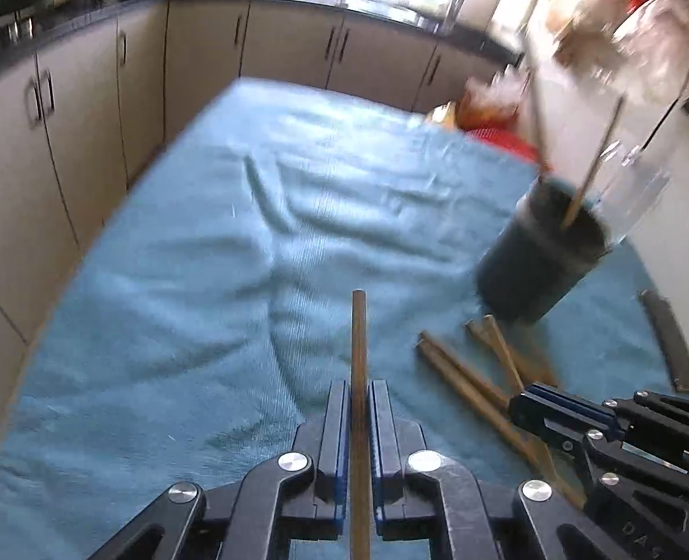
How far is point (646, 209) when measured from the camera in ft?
1.370

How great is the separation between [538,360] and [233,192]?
29.6cm

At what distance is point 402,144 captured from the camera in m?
0.441

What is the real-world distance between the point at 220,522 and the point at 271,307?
17.7 centimetres

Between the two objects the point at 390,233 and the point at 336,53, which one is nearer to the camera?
the point at 390,233

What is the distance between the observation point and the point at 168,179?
0.951 feet

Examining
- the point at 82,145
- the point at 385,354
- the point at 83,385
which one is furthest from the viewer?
the point at 82,145

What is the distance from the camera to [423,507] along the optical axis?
0.063 metres

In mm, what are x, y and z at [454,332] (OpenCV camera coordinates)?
(82, 38, 256)

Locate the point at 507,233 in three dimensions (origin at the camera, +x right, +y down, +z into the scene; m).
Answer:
(0.125, -0.037, 0.255)

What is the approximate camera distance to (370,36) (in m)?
1.130

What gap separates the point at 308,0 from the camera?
103.2 cm

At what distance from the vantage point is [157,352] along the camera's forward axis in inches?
7.44

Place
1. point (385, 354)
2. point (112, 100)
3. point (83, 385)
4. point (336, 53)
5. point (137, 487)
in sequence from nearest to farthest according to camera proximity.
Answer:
point (137, 487), point (83, 385), point (385, 354), point (112, 100), point (336, 53)

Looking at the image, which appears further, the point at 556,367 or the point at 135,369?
the point at 556,367

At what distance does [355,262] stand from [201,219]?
0.128 metres

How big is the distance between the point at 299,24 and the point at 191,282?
4.284 feet

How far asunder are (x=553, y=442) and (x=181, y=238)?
270 mm

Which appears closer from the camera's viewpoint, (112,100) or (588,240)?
(588,240)

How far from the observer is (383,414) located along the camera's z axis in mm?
95

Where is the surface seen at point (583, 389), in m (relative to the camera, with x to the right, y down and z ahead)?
(0.207, 0.092, 0.249)

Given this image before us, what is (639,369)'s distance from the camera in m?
0.282

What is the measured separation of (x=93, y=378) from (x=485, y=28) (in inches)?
78.95
